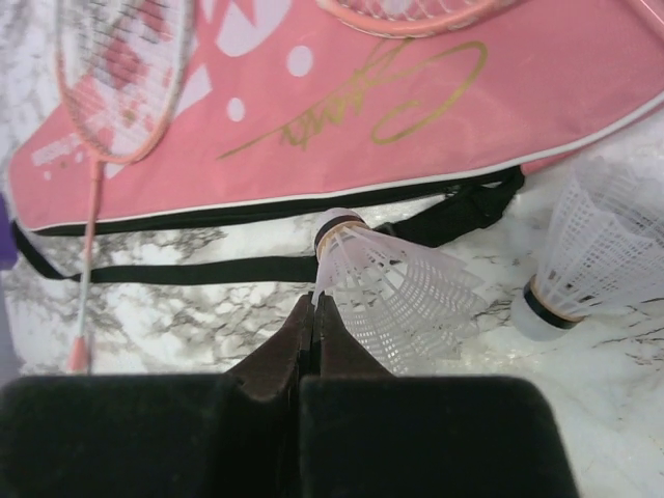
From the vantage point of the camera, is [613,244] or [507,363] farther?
[507,363]

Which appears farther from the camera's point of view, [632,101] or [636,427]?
[636,427]

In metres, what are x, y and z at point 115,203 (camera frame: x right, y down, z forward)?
(-0.211, -0.045, 0.389)

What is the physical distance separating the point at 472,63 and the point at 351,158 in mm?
77

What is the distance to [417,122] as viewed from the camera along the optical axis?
20.4 centimetres

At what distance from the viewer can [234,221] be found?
0.310 m

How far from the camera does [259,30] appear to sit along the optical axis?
0.257m

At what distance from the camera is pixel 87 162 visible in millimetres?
411

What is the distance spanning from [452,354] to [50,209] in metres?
0.475

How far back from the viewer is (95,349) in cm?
47.9

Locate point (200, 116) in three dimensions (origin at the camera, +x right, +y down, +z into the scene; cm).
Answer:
(-10.0, -10.0, 30.3)

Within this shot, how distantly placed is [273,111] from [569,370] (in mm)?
222

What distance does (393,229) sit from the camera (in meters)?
0.231

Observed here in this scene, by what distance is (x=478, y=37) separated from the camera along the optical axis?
7.20 inches

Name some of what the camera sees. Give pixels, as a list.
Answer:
- white shuttlecock (399,285)

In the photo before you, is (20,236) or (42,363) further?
(42,363)

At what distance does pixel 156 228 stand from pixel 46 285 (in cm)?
29.0

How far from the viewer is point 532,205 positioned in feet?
0.635
